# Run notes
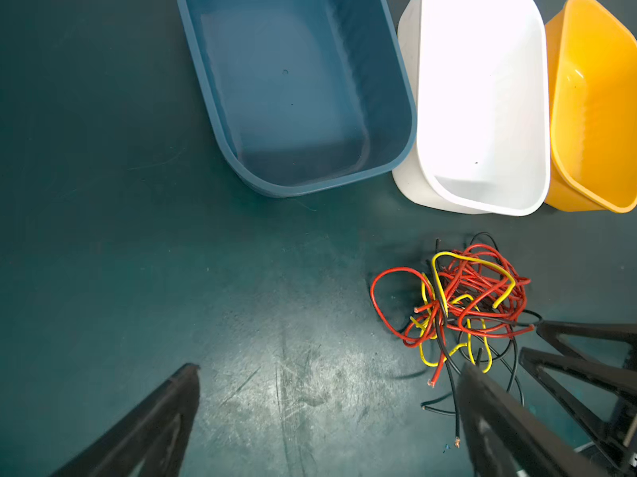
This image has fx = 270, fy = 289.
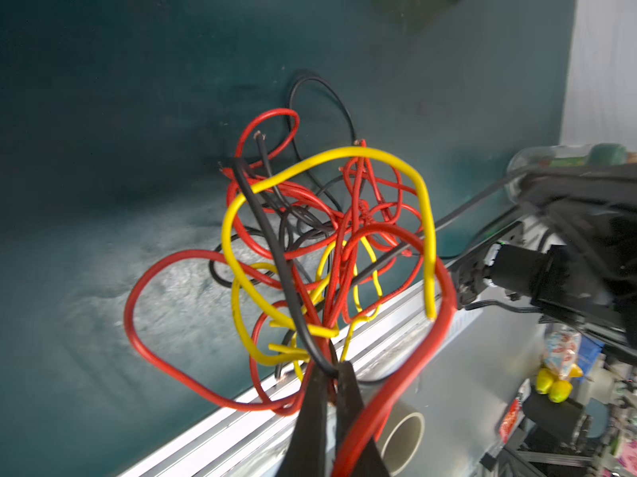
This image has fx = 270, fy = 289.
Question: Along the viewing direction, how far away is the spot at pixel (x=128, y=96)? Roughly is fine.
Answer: 15 centimetres

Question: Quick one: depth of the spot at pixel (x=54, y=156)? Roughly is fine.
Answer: 14 centimetres

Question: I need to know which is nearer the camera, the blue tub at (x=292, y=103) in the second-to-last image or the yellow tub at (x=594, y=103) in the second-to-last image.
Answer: The blue tub

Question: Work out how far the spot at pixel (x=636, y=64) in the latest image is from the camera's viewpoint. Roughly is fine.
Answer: 41 centimetres

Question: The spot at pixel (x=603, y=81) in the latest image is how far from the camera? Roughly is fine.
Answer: 45 centimetres

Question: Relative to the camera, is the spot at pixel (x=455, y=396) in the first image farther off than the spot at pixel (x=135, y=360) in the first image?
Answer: Yes

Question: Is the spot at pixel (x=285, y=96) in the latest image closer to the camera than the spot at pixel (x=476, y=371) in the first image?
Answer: No

